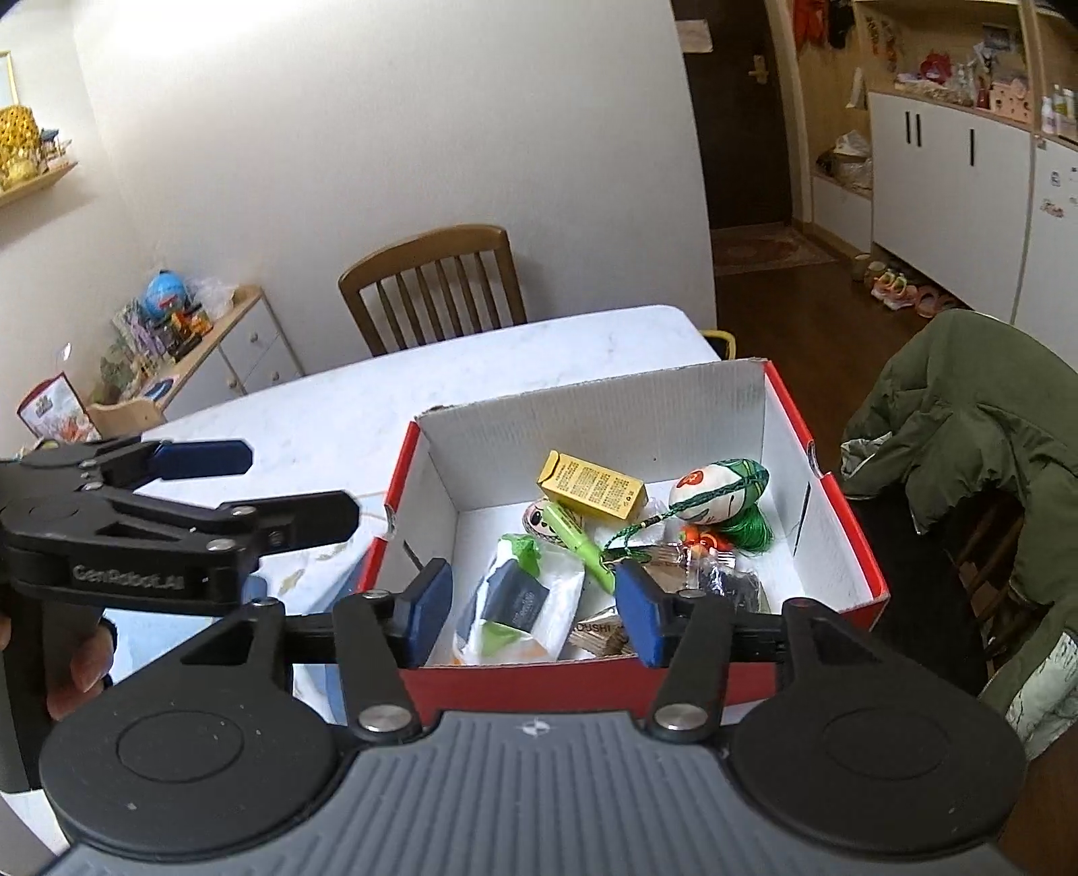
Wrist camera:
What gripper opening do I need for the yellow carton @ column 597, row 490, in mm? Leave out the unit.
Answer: 36
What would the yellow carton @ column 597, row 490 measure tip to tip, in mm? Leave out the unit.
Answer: 77
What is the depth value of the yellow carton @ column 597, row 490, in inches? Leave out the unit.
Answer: 13.8
